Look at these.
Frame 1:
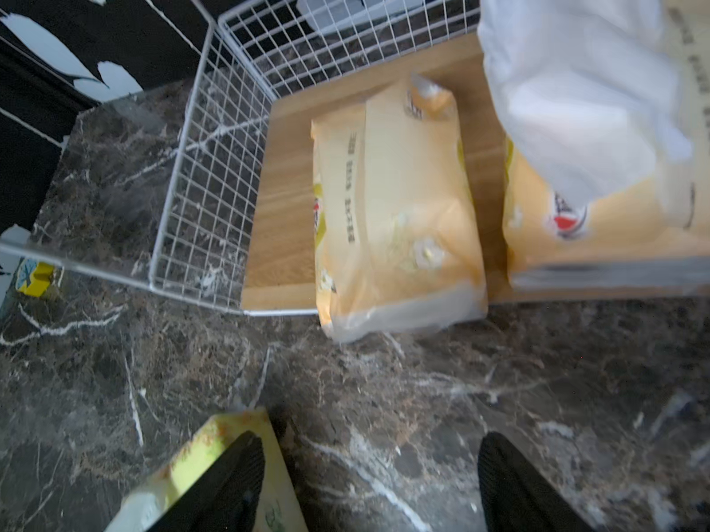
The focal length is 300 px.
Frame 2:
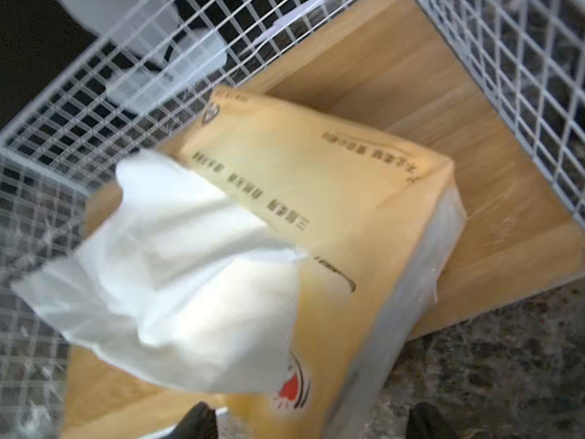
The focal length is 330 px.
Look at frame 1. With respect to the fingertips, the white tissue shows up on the right side of the frame.
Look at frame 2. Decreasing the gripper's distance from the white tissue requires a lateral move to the left.
